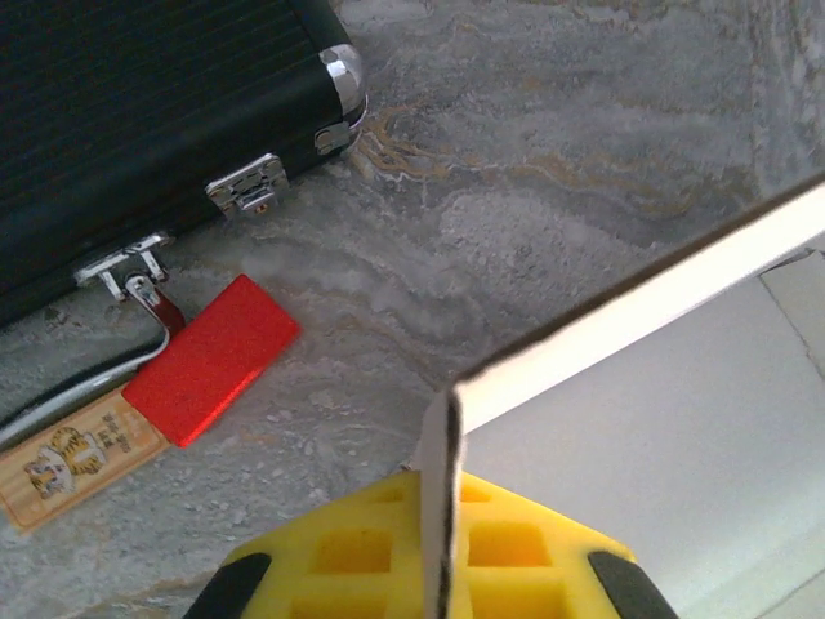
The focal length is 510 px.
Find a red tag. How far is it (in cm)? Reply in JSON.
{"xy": [213, 355], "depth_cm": 18.0}
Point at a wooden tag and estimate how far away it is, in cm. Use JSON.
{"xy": [77, 458], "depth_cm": 18.5}
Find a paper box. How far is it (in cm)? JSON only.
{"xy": [670, 426], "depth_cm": 23.3}
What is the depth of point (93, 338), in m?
0.20
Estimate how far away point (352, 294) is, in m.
0.22
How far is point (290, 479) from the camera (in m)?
0.21
